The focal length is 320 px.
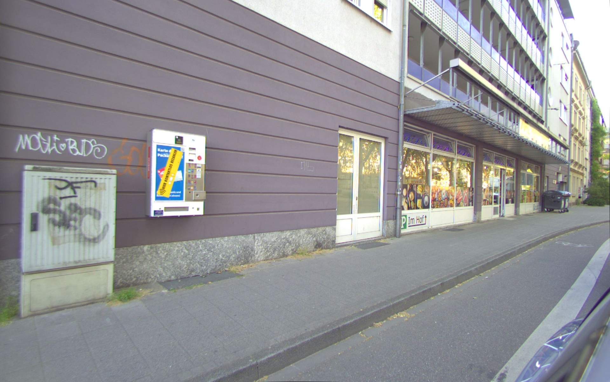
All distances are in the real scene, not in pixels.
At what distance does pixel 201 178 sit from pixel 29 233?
1833 millimetres

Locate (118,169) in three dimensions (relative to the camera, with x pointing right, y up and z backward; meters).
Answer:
(-2.18, 0.21, -3.78)

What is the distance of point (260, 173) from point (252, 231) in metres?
0.93

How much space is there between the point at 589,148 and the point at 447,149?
40.7m

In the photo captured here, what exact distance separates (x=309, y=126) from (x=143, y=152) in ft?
9.81

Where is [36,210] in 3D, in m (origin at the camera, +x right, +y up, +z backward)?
(-2.51, -0.21, -2.99)

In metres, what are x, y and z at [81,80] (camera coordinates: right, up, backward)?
(-2.44, 1.14, -3.50)

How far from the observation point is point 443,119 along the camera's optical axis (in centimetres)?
988

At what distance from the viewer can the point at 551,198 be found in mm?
20736

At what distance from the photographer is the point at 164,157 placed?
388 cm

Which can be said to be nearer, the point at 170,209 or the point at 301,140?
the point at 170,209

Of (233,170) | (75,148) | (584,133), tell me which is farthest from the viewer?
(584,133)

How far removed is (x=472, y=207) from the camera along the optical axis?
484 inches

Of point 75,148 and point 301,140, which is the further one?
point 301,140

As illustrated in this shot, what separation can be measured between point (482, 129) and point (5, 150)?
11.6m

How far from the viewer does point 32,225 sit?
2.98m

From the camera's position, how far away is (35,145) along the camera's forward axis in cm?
324

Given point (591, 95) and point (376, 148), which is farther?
point (591, 95)

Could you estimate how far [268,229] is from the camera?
5326 millimetres

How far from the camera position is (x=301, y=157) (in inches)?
229

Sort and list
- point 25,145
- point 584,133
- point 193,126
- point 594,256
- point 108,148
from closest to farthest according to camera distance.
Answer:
point 25,145, point 108,148, point 193,126, point 594,256, point 584,133

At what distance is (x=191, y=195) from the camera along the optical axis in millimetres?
4093

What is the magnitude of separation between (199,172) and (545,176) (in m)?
24.8
